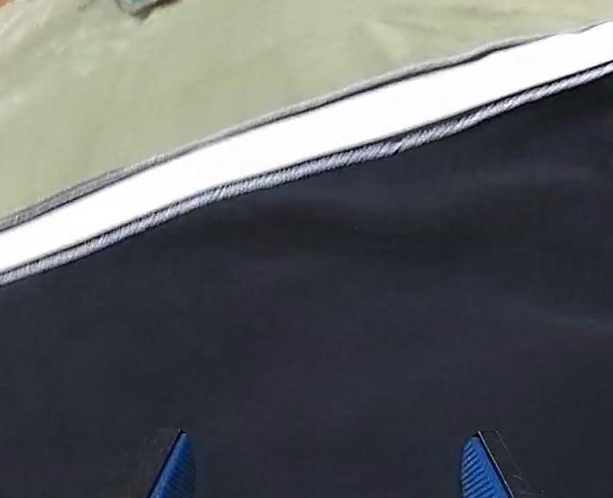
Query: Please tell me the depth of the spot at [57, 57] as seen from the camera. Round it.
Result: 0.61 meters
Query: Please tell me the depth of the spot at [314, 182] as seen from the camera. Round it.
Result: 0.24 meters
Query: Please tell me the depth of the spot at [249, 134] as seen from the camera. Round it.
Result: 0.28 meters
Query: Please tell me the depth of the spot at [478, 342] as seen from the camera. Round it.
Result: 0.17 meters
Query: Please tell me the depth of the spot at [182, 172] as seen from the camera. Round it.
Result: 0.28 meters
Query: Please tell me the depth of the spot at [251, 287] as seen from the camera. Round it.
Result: 0.22 meters
